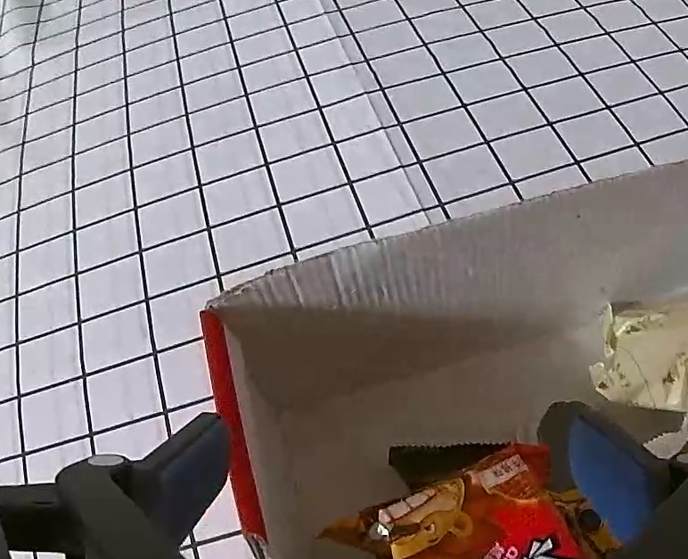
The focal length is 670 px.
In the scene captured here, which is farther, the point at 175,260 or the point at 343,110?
the point at 343,110

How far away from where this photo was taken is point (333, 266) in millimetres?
263

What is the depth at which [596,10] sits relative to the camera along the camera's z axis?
492 mm

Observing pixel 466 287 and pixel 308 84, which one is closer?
pixel 466 287

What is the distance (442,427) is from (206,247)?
184mm

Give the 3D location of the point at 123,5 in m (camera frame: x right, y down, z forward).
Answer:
(-0.219, -0.262, 0.587)

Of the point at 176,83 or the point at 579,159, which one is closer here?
the point at 579,159

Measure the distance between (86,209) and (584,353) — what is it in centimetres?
33.8

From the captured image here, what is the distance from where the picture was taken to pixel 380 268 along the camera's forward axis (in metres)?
0.268

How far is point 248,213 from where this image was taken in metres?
0.420

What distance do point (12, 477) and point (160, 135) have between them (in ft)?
0.859

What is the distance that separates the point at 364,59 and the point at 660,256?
27.7 cm

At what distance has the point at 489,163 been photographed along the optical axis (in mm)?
416

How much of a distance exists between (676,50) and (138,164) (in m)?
0.418

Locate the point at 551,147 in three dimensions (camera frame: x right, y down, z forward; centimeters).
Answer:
(13.4, -8.6, 41.6)

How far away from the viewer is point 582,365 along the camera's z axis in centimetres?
32.8

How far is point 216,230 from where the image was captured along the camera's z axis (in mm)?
416

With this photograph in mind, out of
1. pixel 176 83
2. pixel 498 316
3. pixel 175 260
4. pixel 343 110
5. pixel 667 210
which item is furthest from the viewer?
pixel 176 83

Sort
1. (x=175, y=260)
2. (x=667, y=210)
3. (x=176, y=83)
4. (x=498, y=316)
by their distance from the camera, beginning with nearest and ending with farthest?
1. (x=667, y=210)
2. (x=498, y=316)
3. (x=175, y=260)
4. (x=176, y=83)

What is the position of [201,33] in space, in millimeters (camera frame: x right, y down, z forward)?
(-125, -209, 538)

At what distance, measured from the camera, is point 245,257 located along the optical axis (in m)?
0.402

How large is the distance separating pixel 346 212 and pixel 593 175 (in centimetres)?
15.8

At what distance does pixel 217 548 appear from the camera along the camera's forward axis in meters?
0.304
